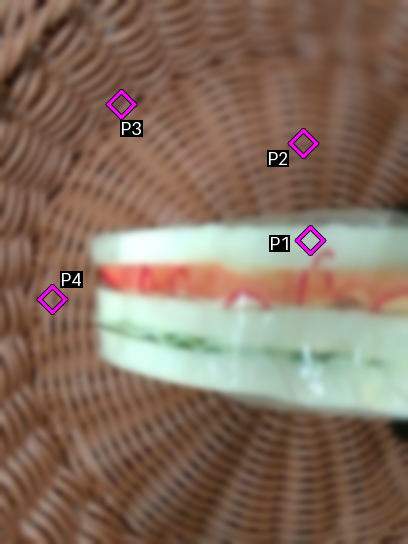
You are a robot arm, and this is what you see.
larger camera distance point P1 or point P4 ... point P4
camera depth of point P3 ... 8 inches
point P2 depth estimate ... 9 inches
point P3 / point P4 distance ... 3 inches
